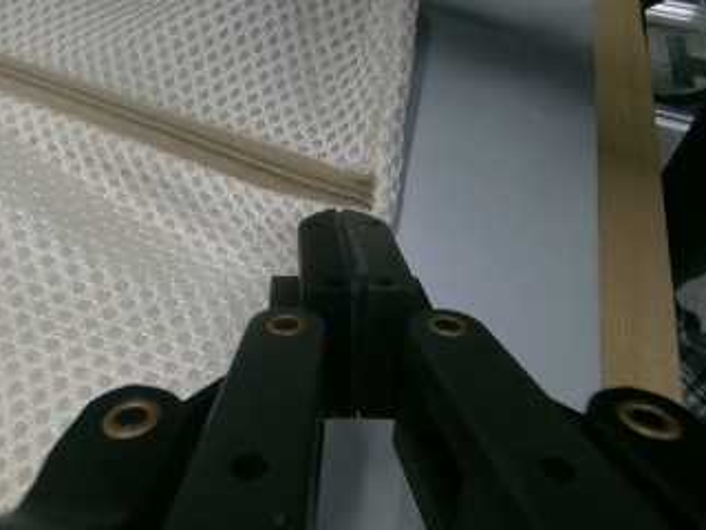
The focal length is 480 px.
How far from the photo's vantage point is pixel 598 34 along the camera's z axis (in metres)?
0.196

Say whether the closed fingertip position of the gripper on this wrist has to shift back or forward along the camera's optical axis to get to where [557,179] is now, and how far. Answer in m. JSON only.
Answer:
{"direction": "forward", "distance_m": 0.033}

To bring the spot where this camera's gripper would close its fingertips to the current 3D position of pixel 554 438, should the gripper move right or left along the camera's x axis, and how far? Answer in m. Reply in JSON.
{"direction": "right", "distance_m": 0.022}

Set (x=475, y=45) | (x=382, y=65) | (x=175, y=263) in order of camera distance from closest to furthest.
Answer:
(x=175, y=263) → (x=382, y=65) → (x=475, y=45)

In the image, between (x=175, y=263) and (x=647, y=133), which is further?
(x=647, y=133)

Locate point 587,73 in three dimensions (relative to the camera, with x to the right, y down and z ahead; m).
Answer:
(0.080, -0.066, 0.172)

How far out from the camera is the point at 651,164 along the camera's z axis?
0.173 metres

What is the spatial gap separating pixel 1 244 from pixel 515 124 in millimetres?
143

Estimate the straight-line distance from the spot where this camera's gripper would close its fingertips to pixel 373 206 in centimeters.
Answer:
1.8

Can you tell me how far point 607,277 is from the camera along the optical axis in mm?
146

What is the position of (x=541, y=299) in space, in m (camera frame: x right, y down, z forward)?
(0.046, 0.009, 0.124)

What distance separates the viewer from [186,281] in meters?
0.102

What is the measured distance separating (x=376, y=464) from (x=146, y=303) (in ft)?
0.187

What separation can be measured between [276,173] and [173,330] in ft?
0.151

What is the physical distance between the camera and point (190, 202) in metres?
0.110

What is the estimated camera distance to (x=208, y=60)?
0.427ft

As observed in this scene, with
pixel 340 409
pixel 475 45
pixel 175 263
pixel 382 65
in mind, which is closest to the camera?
pixel 340 409

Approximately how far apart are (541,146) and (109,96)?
0.410 ft

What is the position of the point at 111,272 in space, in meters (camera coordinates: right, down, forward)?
(-0.052, 0.002, 0.098)

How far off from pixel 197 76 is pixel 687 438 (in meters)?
0.129

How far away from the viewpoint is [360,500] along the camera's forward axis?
0.092 meters

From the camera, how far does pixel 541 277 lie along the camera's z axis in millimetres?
127

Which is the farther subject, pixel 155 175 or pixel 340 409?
pixel 155 175

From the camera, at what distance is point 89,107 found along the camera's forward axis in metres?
0.117

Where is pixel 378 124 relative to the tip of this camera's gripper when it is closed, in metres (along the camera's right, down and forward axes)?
(0.008, -0.040, 0.018)

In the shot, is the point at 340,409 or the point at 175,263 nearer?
the point at 340,409

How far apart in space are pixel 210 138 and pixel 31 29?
0.068 metres
